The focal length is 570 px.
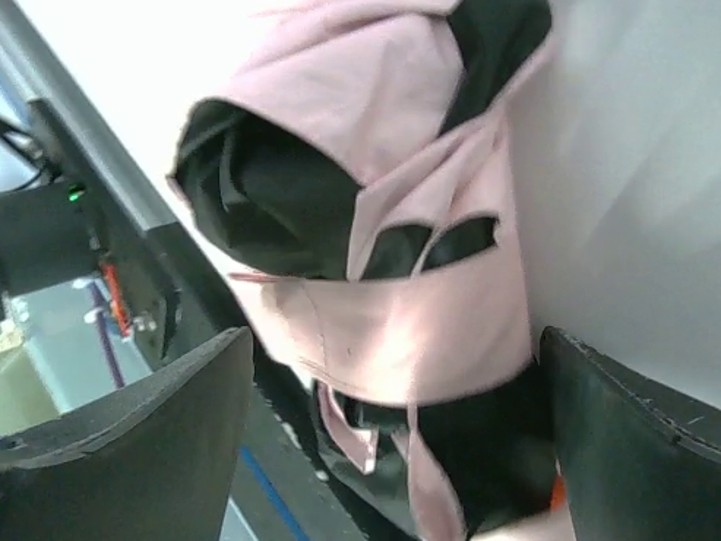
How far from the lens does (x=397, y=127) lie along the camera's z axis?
11.1cm

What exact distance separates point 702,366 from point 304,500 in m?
0.220

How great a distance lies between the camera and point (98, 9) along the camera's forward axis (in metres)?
0.320

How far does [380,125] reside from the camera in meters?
0.109

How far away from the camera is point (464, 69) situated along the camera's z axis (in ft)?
0.375

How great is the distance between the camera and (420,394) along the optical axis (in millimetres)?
125

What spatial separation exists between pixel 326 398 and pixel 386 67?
0.276ft

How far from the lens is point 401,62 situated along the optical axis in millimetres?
110

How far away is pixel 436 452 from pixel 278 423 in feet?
0.584

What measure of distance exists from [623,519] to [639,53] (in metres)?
0.095

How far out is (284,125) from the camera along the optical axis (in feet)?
0.321

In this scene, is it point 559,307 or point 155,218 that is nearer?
point 559,307

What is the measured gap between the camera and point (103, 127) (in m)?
0.378

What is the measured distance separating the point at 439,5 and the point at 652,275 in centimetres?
8.0

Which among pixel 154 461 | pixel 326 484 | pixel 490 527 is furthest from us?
pixel 326 484

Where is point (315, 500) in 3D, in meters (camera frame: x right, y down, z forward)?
(-0.023, 0.115, 0.286)

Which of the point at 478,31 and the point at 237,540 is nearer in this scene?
the point at 478,31

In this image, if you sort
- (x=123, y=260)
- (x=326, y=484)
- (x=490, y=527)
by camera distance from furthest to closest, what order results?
(x=123, y=260), (x=326, y=484), (x=490, y=527)

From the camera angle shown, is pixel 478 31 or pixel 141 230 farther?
pixel 141 230

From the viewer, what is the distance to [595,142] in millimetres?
134

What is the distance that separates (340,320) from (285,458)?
0.186m

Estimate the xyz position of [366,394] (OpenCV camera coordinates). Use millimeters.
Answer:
(1, 29, 133)

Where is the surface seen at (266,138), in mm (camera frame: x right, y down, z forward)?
(-18, -25, 108)
